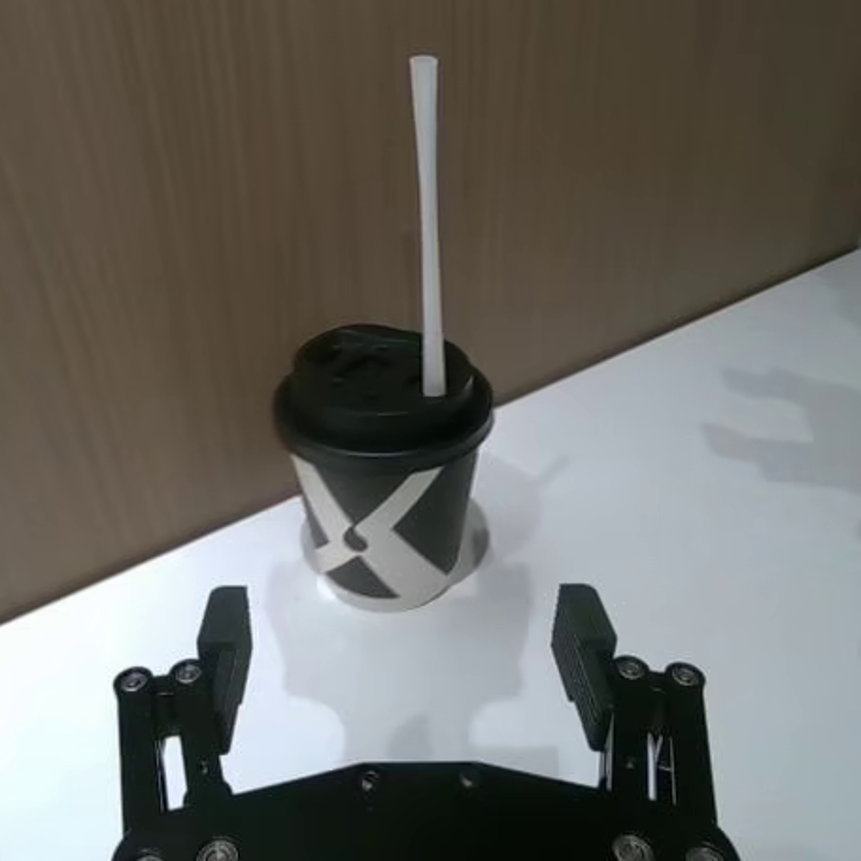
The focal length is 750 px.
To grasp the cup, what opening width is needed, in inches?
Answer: 2.9
